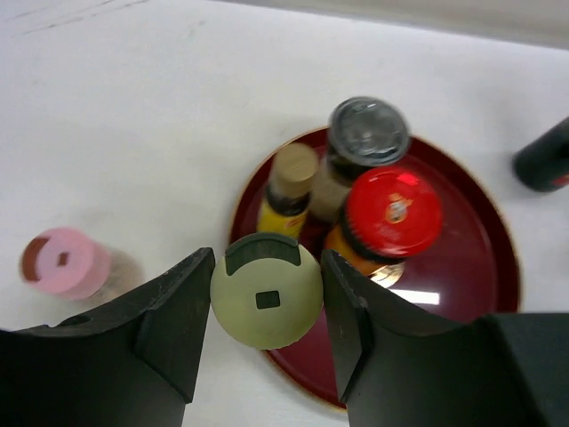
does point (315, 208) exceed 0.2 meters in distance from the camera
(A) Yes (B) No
(A)
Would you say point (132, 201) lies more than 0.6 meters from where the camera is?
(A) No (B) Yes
(A)
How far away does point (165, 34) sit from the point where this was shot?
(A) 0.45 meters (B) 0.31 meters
(A)
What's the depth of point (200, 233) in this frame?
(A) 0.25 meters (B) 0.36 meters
(B)
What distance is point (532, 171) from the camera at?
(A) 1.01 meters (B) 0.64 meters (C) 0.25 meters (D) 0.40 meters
(D)
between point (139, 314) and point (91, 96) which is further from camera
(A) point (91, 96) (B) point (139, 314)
(A)
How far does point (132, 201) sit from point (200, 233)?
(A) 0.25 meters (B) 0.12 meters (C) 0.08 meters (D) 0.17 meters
(C)
